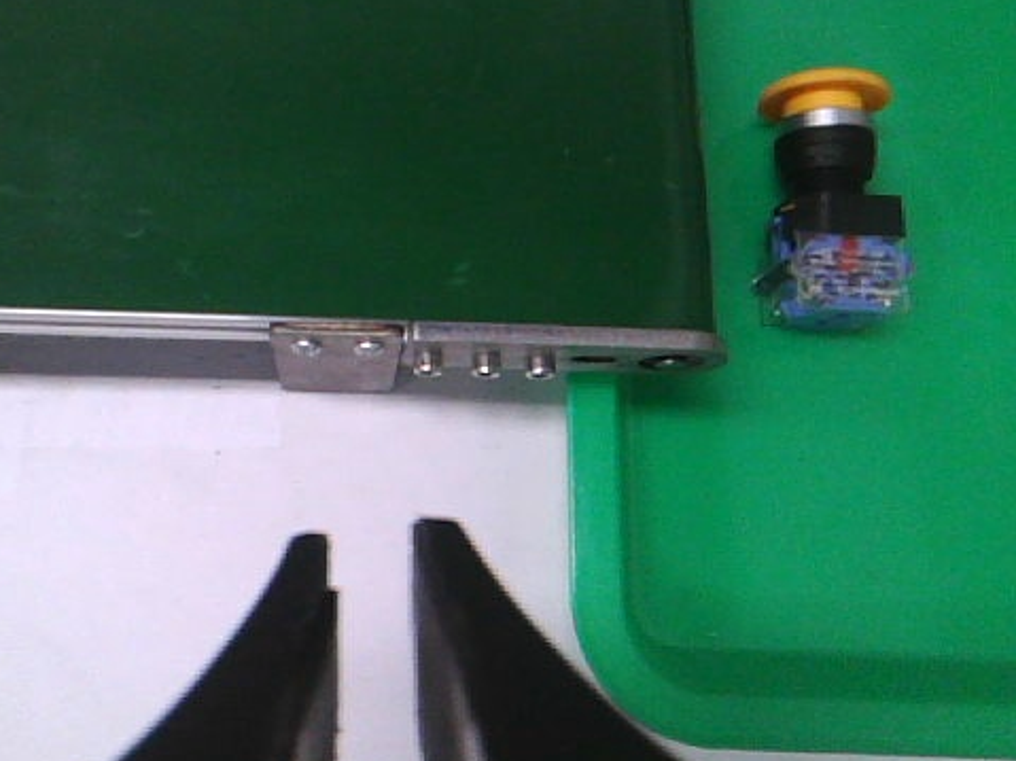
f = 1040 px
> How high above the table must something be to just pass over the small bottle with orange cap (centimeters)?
3.3
